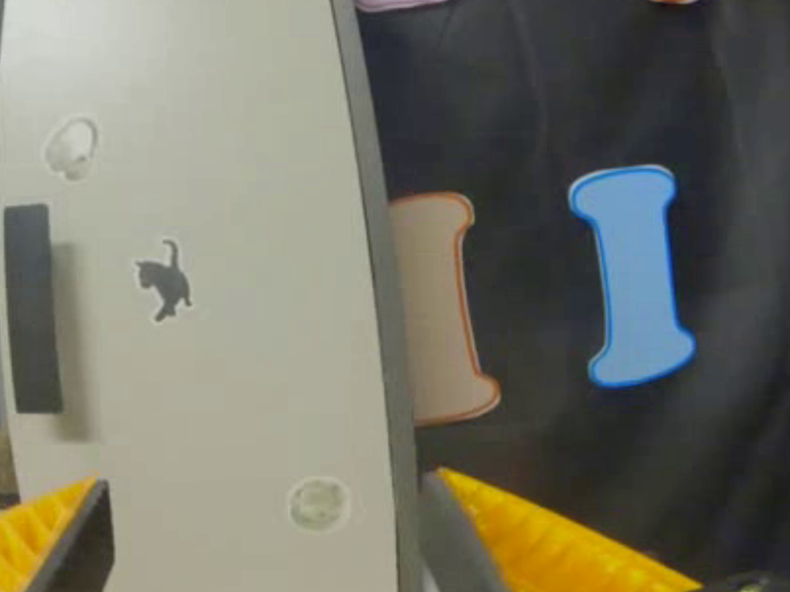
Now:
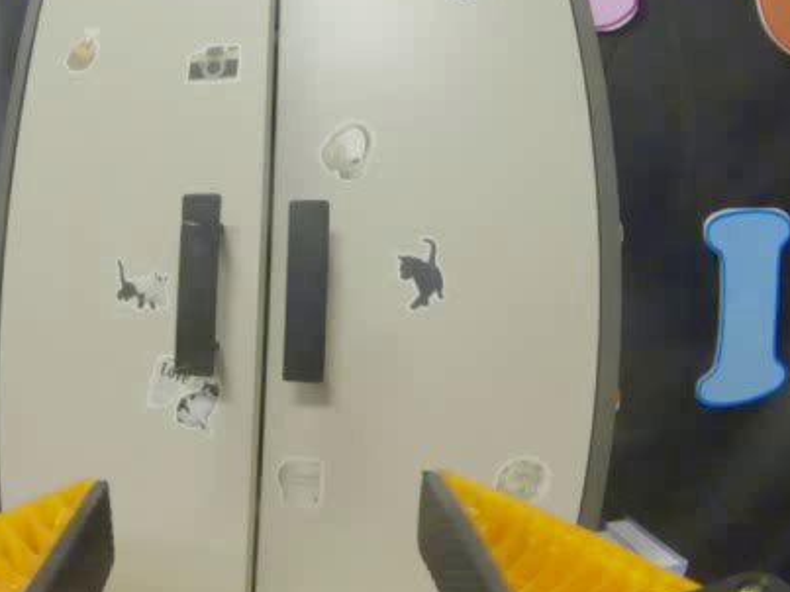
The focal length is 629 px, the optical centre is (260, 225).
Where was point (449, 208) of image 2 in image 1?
[195, 203]
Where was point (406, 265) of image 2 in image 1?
[146, 272]
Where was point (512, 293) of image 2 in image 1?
[269, 291]
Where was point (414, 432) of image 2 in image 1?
[181, 460]
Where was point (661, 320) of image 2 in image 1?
[535, 299]
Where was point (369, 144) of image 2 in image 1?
[97, 138]
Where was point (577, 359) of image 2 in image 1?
[357, 360]
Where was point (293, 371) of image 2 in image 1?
[27, 402]
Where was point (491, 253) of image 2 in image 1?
[242, 249]
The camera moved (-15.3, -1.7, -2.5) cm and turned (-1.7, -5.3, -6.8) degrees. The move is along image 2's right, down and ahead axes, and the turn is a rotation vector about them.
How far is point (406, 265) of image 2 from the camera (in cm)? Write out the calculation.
In image 1: (146, 272)
Lens distortion: small
With the camera's turn undone = (146, 272) rotated by (1.7, 5.3, 6.8) degrees = (202, 243)
Shift in x = 202 - 406 = -204 px
Pixels from centre = 202 - 260 = -58 px
Depth = (focal length * move right - pixels from centre * move ahead) / shift = (629 * (-15.3) - (-58) * (-2.5)) / (-204) = (-9623.7 - 145) / (-204) = -9768.7 / (-204) = 47.9 cm
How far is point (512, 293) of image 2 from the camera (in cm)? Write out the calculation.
In image 1: (269, 291)
Lens distortion: too large to triangulate
Depth ≈ 45.2 cm
